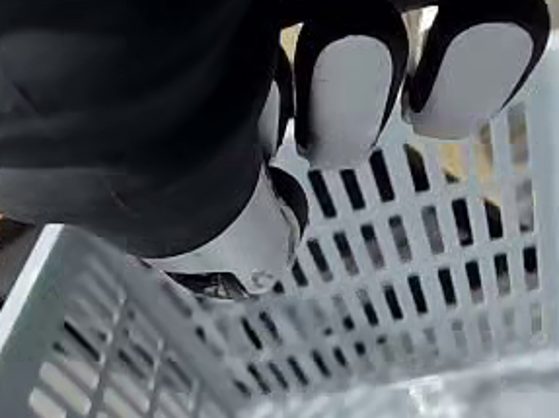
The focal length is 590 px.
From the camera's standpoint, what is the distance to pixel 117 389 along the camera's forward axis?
0.30 m

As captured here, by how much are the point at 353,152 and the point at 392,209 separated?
0.681 ft

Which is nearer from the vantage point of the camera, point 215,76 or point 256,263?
point 215,76

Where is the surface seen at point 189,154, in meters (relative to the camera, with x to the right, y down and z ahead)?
(-0.011, -0.007, 0.073)

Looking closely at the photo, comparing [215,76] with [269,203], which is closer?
[215,76]

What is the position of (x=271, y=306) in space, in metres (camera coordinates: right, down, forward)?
(-0.006, 0.058, 0.352)

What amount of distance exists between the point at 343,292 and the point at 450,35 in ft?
0.88

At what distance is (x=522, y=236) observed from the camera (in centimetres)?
31.0

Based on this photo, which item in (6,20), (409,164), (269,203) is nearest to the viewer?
(6,20)

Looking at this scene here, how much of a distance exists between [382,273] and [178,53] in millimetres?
294

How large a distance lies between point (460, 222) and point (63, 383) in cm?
21.8

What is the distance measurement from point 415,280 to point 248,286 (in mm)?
249

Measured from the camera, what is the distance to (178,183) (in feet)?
0.25

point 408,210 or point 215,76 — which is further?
point 408,210

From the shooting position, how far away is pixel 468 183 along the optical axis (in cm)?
30.5

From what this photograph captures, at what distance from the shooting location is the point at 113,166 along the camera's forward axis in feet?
0.23

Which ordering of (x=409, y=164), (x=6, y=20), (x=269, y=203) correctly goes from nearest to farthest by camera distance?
(x=6, y=20)
(x=269, y=203)
(x=409, y=164)

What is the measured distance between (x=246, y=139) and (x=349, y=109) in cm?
2.9

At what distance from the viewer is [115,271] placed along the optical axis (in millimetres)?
310

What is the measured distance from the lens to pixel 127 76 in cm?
6.0

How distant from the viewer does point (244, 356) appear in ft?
1.21

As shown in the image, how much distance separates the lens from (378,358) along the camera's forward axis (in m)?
0.37

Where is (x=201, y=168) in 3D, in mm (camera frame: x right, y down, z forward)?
(-10, -5, 76)
